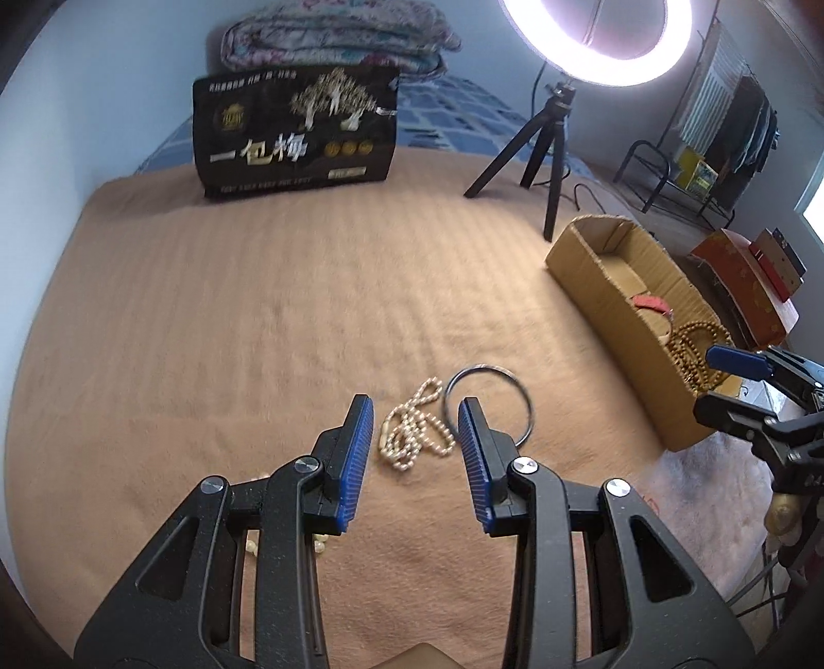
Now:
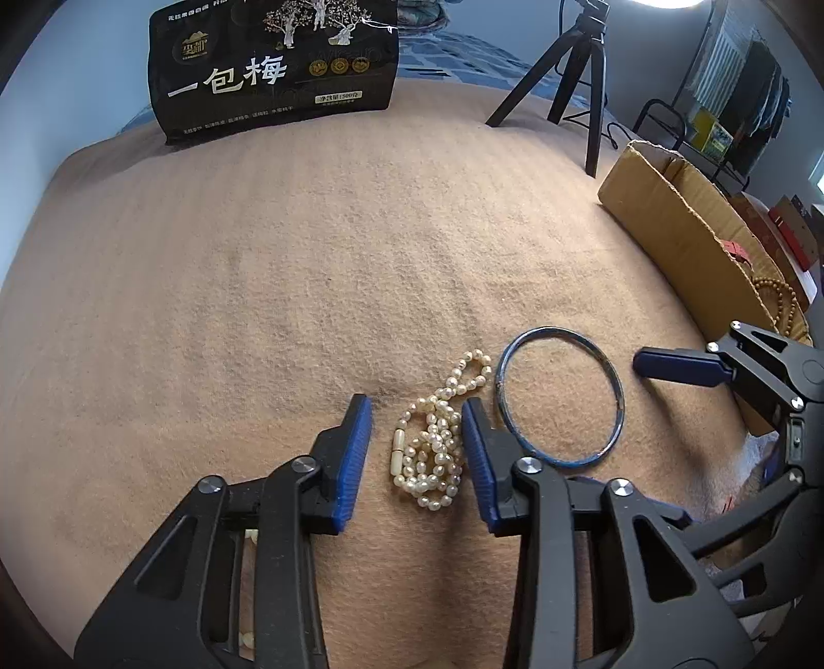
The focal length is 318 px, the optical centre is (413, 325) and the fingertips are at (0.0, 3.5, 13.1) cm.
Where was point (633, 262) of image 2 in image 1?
[563, 316]
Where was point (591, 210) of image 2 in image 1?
[537, 275]
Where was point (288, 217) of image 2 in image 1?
[314, 283]
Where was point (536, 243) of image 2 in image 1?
[484, 306]
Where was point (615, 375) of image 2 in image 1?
[530, 398]
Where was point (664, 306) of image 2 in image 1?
[584, 349]
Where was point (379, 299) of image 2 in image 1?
[374, 343]
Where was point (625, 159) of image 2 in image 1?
[565, 236]
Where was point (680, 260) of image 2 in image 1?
[601, 314]
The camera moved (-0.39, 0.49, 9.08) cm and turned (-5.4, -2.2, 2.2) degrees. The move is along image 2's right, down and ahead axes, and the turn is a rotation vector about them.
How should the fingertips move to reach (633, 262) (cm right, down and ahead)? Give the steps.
Same point in image 1: (563, 316)
Lens distortion: too large to triangulate
Depth by eye ≈ 19.1 cm
Right of the camera ≈ 16.3 cm
Down from the camera ≈ -4.7 cm
From the fingertips = (right, down, depth) - fingertips = (16.3, -4.7, 19.1) - (0.0, 3.5, 13.1) = (16.3, -8.2, 6.0) cm
Between the fingers? no
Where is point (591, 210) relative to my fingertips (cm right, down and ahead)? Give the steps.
Same point in image 1: (537, 275)
Lens distortion: too large to triangulate
Depth by eye ≈ 21.8 cm
Right of the camera ≈ 14.6 cm
Down from the camera ≈ -9.4 cm
From the fingertips = (right, down, depth) - fingertips = (14.6, -9.4, 21.8) - (0.0, 3.5, 13.1) = (14.6, -12.9, 8.7) cm
Between the fingers? no
